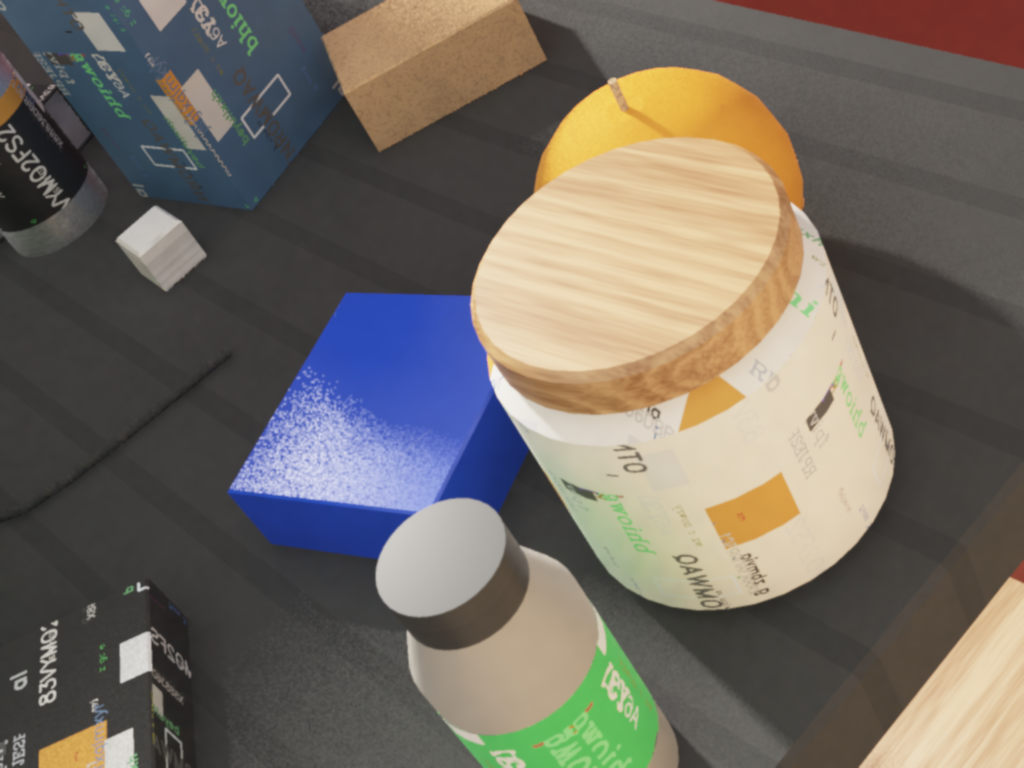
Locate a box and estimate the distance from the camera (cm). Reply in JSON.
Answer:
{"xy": [381, 428], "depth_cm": 46.6}

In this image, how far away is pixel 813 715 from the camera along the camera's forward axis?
1.245ft

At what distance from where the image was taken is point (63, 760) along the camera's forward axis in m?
0.436

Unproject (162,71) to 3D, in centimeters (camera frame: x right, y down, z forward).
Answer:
(-12.8, -11.5, 58.1)

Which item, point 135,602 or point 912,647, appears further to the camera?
point 135,602

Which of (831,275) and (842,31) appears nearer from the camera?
(831,275)

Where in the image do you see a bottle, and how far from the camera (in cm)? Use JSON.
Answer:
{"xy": [515, 648], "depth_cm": 33.2}

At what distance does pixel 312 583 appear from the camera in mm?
477

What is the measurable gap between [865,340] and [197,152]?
284mm

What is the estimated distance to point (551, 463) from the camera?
1.257 ft

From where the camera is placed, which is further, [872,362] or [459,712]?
[872,362]

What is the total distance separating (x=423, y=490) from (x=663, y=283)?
0.115 metres

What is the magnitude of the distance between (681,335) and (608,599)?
108 millimetres

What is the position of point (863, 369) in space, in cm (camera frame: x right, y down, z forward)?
(8.7, -0.4, 39.2)

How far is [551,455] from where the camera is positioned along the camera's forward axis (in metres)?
0.378

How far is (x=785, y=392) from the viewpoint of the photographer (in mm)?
359

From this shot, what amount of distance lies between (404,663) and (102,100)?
0.289 metres

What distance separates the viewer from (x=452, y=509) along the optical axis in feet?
1.115

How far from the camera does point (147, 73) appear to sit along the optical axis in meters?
0.583
